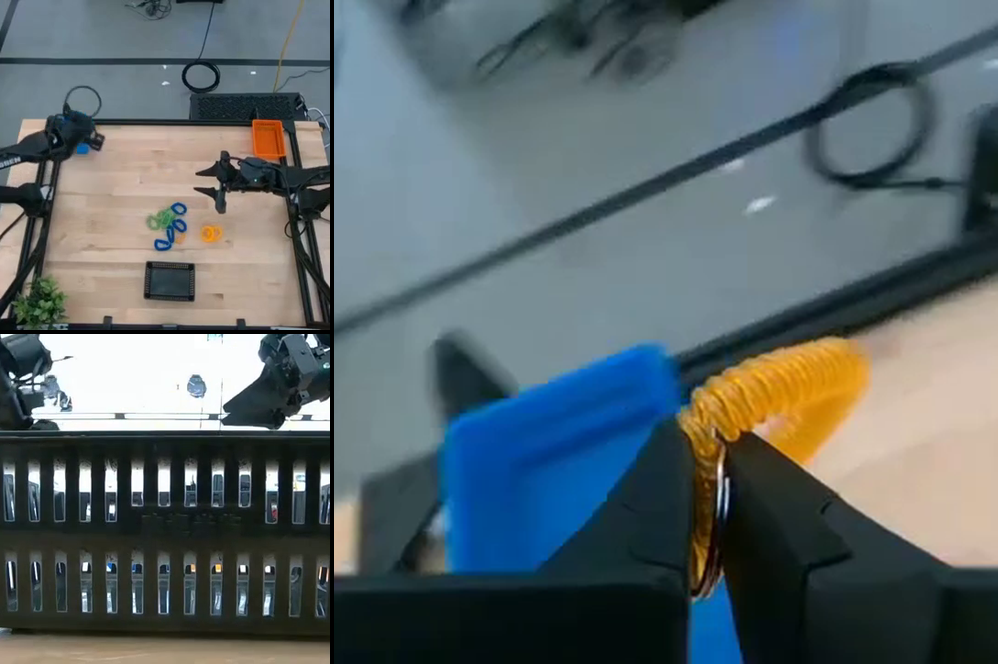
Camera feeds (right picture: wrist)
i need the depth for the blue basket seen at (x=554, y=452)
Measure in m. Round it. about 0.3 m
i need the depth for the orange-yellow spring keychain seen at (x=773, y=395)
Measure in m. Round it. about 0.1 m
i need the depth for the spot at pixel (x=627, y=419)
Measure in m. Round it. about 0.3 m
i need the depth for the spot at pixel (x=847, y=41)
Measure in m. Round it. about 1.8 m
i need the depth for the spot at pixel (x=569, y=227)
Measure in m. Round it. about 1.7 m
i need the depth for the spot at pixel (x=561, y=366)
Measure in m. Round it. about 1.4 m
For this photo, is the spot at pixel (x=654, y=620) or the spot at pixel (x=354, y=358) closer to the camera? the spot at pixel (x=654, y=620)
